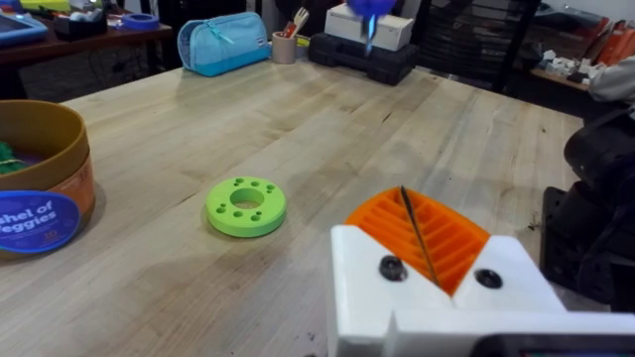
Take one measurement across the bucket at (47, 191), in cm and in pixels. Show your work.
Physical span ≈ 15.0 cm
Opposite edges: (47, 102), (47, 251)
Span in pixels = 251 − 102 = 149 px
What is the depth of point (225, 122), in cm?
58.7
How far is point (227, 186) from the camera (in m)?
0.418
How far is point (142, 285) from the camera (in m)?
0.324
